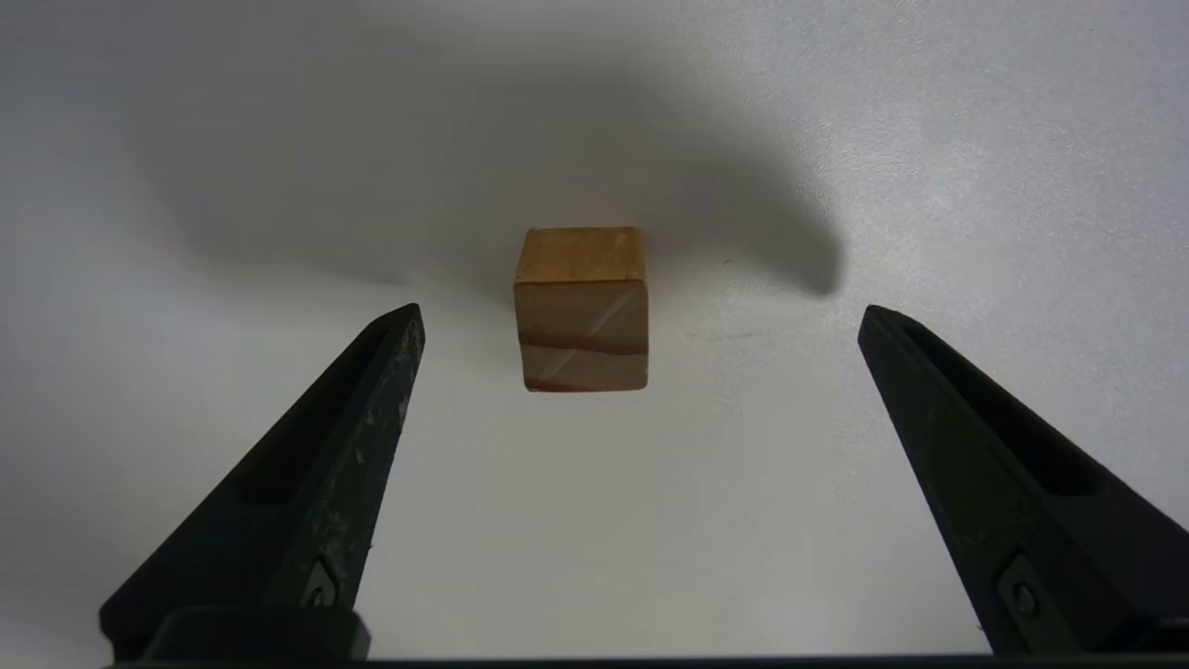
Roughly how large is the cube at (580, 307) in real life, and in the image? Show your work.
Actual span ≈ 3.5 cm
Edge pixels: (579, 228), (582, 391)
Apparent span = √((582 − 579)² + (391 − 228)²) = 163 px
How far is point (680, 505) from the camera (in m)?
0.182
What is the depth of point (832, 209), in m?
0.130
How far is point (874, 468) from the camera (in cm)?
17.1
